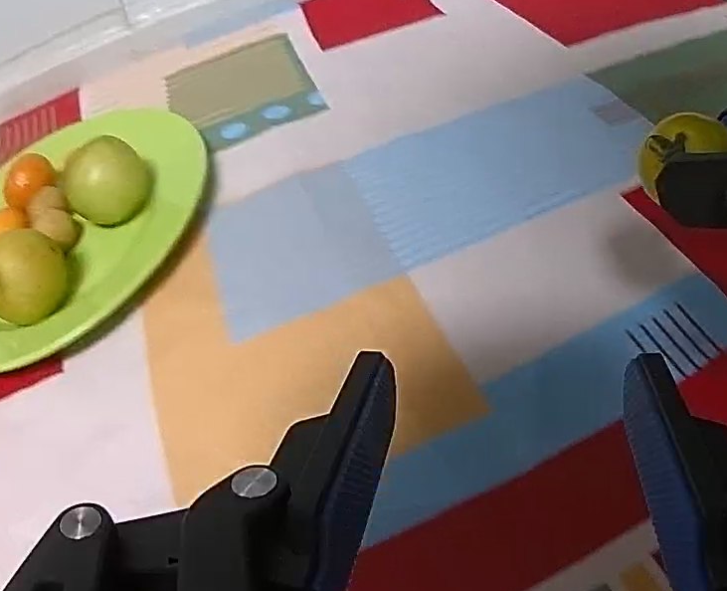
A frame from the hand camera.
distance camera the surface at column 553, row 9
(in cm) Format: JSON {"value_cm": 42.9}
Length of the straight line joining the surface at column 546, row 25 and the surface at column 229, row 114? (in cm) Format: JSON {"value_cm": 24.5}
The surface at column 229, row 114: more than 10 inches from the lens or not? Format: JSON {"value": true}
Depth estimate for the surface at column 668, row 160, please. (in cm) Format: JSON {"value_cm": 13.0}
